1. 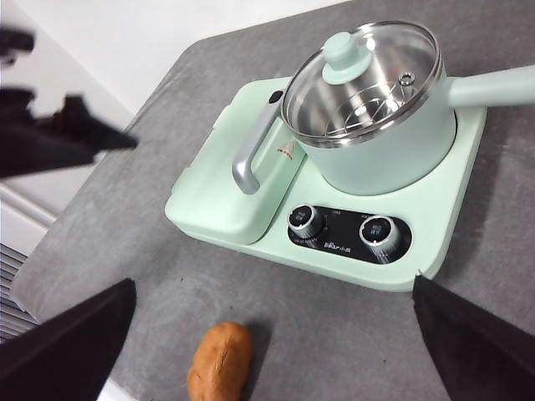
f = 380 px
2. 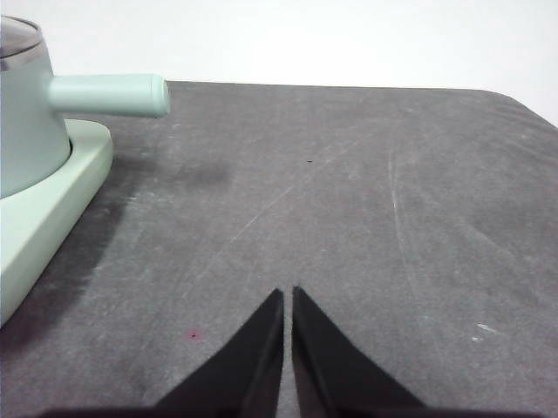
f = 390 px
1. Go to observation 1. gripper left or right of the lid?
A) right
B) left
B) left
